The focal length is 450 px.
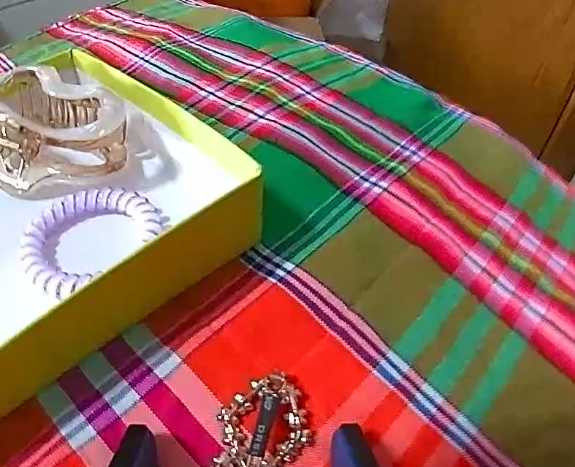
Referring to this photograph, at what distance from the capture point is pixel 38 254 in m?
0.144

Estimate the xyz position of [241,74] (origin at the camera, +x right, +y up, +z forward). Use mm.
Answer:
(-24, 92, 246)

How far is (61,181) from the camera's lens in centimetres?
16.3

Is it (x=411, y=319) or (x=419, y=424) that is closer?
(x=419, y=424)

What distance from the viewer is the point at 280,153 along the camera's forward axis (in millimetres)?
198

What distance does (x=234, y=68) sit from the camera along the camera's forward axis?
253 millimetres

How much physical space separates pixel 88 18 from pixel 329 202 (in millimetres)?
281

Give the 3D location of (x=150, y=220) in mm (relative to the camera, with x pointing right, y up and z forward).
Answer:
(-50, 6, 158)

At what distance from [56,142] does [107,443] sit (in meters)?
0.109

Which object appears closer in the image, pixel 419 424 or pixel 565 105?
pixel 419 424

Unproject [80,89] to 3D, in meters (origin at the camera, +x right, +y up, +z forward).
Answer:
(-0.085, 0.065, 0.171)

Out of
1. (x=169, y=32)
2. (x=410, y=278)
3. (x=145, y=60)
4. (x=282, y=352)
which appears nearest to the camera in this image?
(x=282, y=352)

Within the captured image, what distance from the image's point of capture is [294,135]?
208 millimetres

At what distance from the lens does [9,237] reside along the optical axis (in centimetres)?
15.6

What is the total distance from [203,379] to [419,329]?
0.074m

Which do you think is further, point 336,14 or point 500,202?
point 336,14

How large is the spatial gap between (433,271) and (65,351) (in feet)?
0.429

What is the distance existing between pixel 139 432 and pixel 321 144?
0.148 m

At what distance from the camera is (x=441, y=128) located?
23.1 cm

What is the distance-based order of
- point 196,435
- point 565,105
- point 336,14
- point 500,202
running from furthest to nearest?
point 336,14, point 565,105, point 500,202, point 196,435

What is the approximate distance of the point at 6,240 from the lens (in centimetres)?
15.5

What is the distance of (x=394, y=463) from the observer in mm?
115
